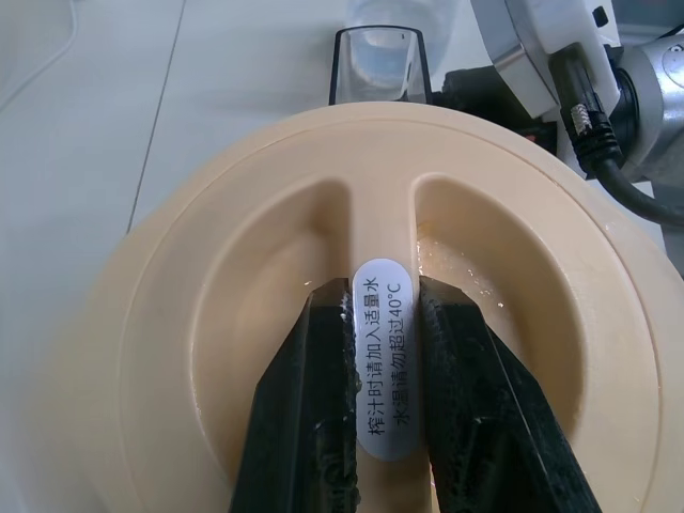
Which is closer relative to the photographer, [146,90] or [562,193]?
[562,193]

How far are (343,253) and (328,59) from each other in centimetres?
28.1

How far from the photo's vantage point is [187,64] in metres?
0.338

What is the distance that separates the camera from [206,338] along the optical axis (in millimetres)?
97

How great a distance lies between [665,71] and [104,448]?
238 millimetres

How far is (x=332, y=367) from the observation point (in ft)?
0.213

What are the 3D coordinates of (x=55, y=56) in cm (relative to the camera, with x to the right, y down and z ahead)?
(-22.7, -16.5, 33.9)

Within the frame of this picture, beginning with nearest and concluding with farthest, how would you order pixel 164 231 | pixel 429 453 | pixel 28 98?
pixel 429 453
pixel 164 231
pixel 28 98

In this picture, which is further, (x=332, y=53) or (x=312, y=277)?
(x=332, y=53)

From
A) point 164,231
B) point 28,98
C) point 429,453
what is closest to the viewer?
point 429,453

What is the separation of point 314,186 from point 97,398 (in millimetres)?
68

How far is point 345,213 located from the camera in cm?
10.6

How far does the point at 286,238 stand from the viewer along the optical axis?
0.377ft

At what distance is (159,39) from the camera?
34.7 centimetres

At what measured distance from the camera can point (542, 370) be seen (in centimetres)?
9.9

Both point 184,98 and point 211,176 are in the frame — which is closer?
point 211,176

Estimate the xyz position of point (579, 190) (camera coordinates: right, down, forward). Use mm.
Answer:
(64, -18, 109)

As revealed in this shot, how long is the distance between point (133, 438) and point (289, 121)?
0.287 feet

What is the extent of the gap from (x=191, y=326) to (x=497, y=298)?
7.8 centimetres

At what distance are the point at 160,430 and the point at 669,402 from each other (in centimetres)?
10.5

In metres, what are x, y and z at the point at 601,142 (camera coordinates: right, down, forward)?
(0.085, -0.038, 0.134)

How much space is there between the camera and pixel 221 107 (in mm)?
323

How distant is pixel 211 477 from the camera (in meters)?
0.083
